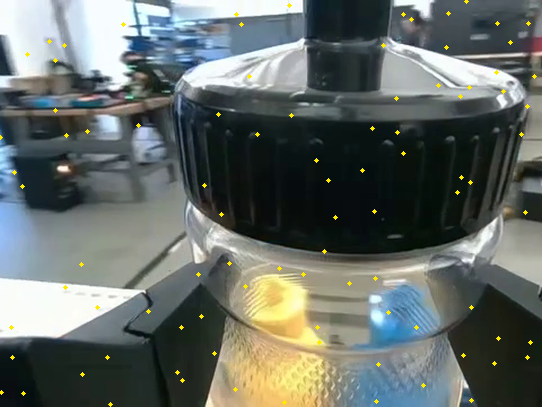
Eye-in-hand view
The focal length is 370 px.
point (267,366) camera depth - 8 centimetres
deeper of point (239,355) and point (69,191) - Point (69,191)
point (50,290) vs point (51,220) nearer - Point (50,290)
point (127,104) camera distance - 317 centimetres
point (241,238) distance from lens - 7 centimetres
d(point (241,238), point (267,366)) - 3 centimetres
